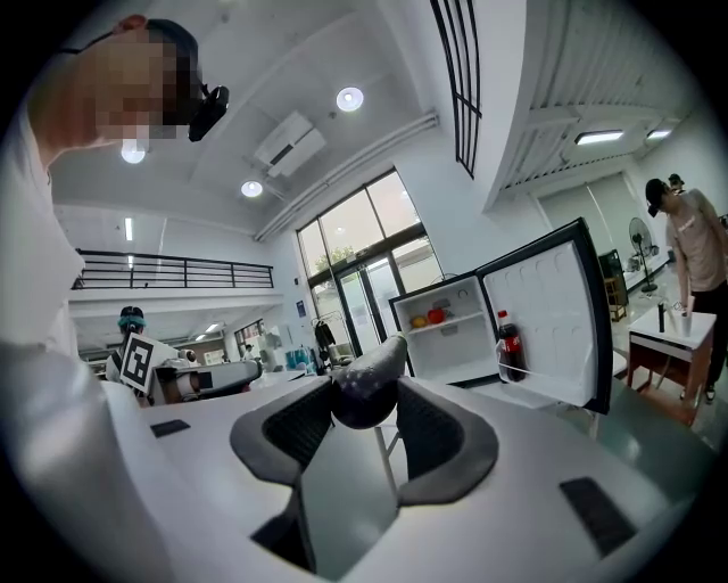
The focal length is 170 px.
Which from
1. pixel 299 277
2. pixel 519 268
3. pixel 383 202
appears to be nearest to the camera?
pixel 519 268

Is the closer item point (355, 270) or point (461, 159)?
point (461, 159)

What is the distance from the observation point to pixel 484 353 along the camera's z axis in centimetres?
72.0

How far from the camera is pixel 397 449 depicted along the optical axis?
0.731 meters

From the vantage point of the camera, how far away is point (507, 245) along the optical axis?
2.372 metres

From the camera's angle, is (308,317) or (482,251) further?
(308,317)

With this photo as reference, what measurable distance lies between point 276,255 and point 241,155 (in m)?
2.842

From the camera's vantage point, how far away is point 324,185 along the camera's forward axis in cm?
368.4

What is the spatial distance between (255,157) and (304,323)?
425.7cm

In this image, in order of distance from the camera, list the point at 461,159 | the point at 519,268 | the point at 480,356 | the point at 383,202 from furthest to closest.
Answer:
the point at 383,202 > the point at 461,159 > the point at 480,356 > the point at 519,268

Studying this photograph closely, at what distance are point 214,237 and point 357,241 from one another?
376.0cm

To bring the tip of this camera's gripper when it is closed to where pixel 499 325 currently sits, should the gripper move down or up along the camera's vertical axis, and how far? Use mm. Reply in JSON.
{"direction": "down", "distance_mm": 60}

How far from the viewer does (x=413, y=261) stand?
346.5 cm

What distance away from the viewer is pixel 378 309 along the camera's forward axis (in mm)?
3798

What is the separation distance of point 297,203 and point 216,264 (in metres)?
2.561

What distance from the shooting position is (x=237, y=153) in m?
2.643

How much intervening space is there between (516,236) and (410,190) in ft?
7.256

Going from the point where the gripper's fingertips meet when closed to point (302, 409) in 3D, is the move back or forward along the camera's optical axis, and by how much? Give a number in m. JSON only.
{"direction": "back", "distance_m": 0.035}

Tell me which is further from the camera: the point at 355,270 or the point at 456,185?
the point at 355,270

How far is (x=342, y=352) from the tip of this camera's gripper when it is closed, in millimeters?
4359

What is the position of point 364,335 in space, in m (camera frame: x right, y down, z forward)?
(-0.002, 1.046, 3.949)

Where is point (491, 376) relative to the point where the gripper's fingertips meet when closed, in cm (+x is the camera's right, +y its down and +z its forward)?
(54.3, 30.7, 47.4)

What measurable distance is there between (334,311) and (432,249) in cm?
268.9

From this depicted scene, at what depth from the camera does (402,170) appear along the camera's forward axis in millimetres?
3246

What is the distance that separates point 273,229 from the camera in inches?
175.71

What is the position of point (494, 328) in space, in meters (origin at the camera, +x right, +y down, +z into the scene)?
(0.466, 0.135, 0.524)

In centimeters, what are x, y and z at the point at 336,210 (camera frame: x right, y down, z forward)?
(-75.6, -214.2, 426.5)
